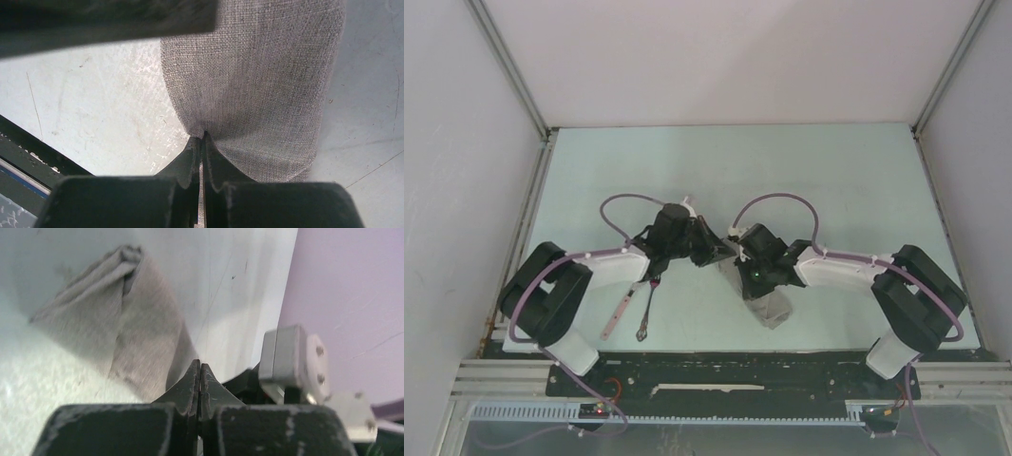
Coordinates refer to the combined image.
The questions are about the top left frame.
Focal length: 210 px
If the gripper were to line up with the napkin at x=257, y=71, would it shift left or right? Answer in a sentence.
I'm going with right.
how far do the fingers have to go forward to get to the napkin at x=257, y=71
[cm] Tell me briefly.
Still 1.5 cm.
